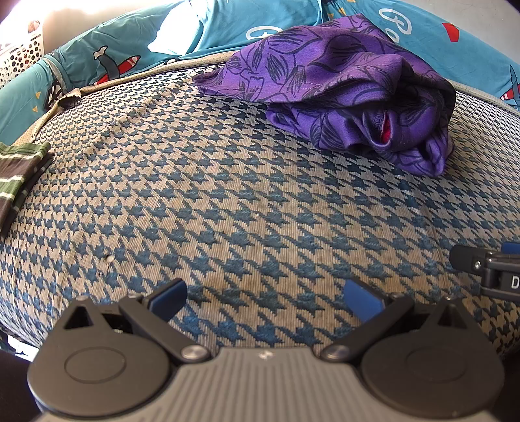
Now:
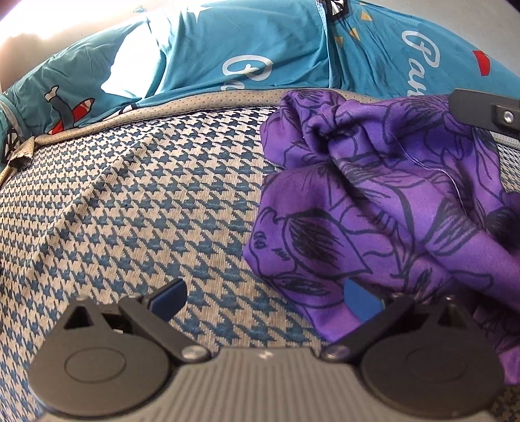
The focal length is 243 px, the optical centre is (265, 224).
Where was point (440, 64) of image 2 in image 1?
[412, 32]
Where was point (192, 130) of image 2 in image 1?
hidden
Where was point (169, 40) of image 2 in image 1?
[206, 14]
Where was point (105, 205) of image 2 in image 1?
[161, 107]
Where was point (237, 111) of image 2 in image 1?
hidden
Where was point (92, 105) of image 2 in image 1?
[138, 61]
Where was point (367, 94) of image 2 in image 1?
hidden
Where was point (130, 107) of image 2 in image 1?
[173, 60]
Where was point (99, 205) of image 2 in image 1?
[156, 107]
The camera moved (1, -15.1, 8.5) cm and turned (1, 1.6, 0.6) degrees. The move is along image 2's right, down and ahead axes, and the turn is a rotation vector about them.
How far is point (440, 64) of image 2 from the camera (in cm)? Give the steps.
In image 1: (412, 32)
Lens distortion: too large to triangulate
Estimated depth ≈ 27.0 cm
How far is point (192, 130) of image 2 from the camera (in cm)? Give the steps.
In image 1: hidden, so can't triangulate
Estimated depth ≈ 29.3 cm
